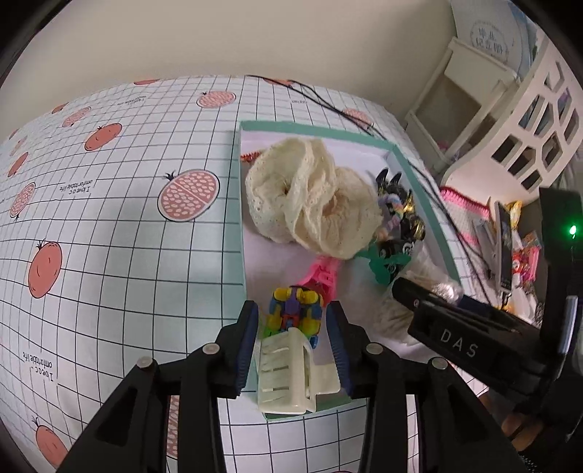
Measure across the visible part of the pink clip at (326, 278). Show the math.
Real size ≈ 2.5 cm
Endpoints: (310, 266), (336, 285)
Size in the image = √((336 - 310)² + (285 - 266)²) = 32 px
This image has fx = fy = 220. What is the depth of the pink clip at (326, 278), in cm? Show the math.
Distance = focal length × real size / size in the image = 220 × 2.5 / 32 = 17.2 cm
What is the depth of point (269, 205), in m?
0.174
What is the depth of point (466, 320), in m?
0.082
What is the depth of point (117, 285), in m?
0.152
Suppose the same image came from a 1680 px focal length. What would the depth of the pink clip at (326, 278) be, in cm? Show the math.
Distance = focal length × real size / size in the image = 1680 × 2.5 / 32 = 131.2 cm
